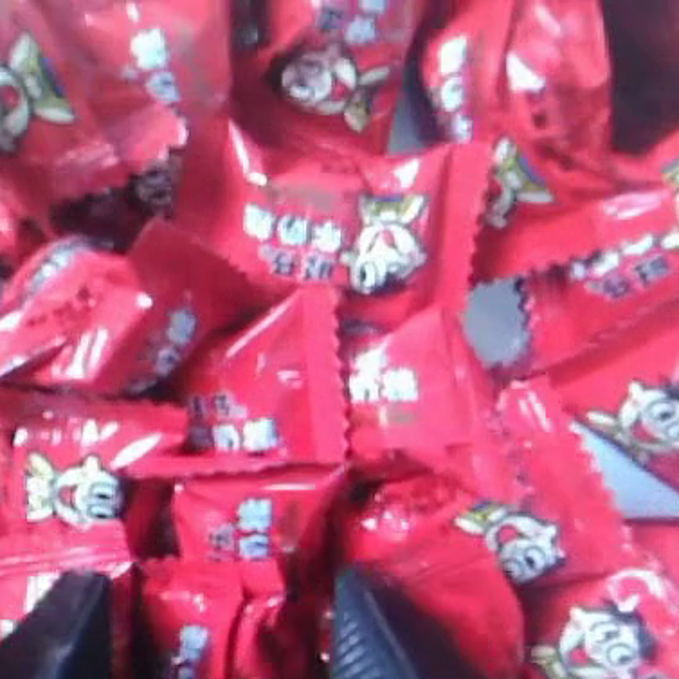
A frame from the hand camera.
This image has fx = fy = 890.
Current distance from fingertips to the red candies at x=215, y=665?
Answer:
Distance is 0.9 cm.
